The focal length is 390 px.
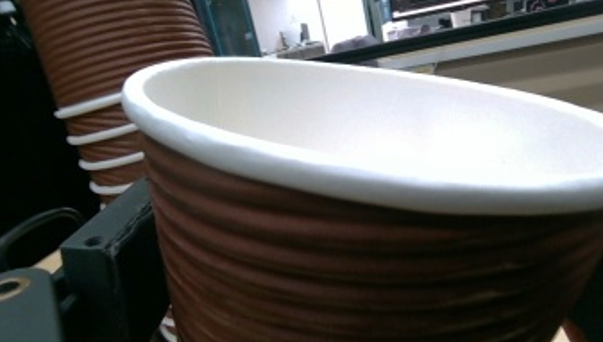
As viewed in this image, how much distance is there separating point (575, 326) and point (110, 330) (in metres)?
0.09

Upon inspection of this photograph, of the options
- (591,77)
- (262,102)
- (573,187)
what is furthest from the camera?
(591,77)

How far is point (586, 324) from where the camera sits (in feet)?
0.24

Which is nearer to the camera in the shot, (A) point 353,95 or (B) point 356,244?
(B) point 356,244

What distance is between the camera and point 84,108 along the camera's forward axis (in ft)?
0.59

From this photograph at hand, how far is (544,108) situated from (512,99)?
1.0 centimetres

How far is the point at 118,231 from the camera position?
0.234ft

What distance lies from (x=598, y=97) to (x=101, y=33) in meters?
1.60

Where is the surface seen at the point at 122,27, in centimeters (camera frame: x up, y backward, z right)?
(6.4, -17.7, -8.0)

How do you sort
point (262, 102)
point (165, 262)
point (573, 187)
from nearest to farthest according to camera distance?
point (573, 187) < point (165, 262) < point (262, 102)

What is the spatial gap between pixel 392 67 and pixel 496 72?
368 millimetres

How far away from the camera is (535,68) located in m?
1.30

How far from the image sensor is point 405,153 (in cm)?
13.4

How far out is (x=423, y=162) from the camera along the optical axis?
12.9cm

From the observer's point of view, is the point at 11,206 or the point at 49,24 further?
the point at 11,206

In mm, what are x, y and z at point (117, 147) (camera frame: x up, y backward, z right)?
(11, -186, -86)

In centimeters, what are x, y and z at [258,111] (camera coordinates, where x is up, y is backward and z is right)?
(1.9, -12.4, -1.3)

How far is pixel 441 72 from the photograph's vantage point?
1.39 m

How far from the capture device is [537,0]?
1.53 metres

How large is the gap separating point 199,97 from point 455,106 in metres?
0.08

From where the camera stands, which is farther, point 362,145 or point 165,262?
point 362,145

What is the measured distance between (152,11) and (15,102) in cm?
124.7

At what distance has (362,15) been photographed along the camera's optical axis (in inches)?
151.78
